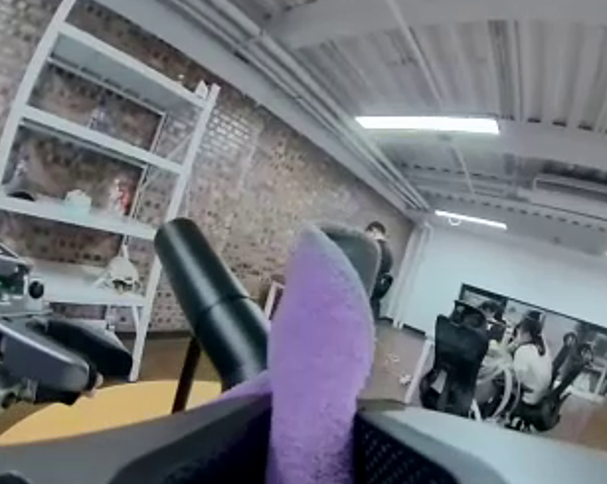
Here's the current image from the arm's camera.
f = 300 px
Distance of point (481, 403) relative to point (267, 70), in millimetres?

That's roughly 3102 millimetres.

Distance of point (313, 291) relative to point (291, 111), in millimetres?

That's roughly 3142 millimetres.

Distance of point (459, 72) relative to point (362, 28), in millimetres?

That's roughly 989 millimetres.

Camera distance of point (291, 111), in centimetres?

293.2 centimetres from the camera.

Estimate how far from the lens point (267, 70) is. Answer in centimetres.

I'd estimate 236.0 centimetres.

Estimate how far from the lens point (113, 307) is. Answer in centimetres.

202.0 centimetres from the camera.

